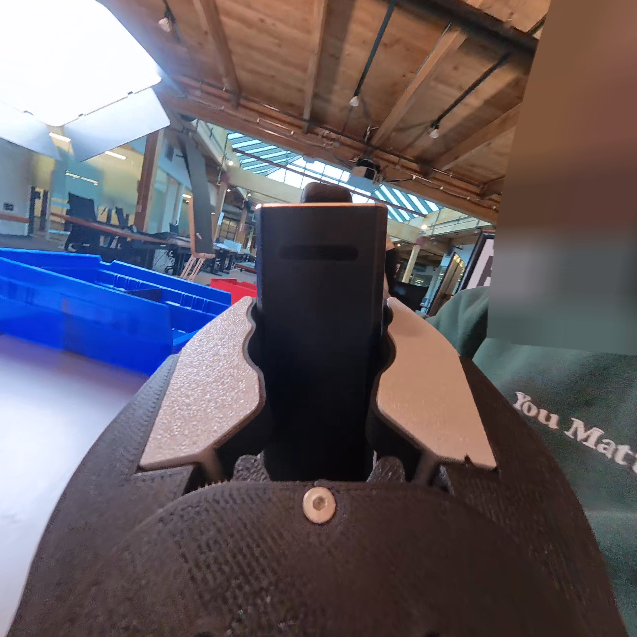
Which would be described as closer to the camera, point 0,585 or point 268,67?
point 0,585

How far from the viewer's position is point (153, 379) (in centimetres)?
8.1

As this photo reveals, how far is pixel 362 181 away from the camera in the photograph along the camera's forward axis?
4747mm

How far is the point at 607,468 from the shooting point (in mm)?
184

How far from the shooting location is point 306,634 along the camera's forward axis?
0.120 ft

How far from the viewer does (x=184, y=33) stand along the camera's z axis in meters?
3.634

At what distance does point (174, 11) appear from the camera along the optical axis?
334.1 cm

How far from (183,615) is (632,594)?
9.52 inches

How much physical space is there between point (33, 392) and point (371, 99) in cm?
494.1

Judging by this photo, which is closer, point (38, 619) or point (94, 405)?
point (38, 619)

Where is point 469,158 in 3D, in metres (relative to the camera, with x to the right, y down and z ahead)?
(2.558, -2.700, 4.590)

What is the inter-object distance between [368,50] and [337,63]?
1.569 ft

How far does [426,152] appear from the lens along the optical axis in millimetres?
4848

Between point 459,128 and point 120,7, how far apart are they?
15.529 feet

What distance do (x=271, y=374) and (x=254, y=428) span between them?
0.152 feet

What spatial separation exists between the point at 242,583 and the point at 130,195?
6.427 m

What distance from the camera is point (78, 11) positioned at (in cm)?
40.3

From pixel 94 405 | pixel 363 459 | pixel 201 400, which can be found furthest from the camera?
pixel 94 405

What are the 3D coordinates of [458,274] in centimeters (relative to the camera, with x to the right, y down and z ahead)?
(56.2, -17.4, 108.4)

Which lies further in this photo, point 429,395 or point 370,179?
point 370,179

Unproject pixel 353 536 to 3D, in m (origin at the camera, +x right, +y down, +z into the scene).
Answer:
(0.006, 0.037, 0.046)

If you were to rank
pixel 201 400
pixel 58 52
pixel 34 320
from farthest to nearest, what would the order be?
pixel 58 52
pixel 34 320
pixel 201 400

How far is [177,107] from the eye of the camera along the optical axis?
14.975 feet
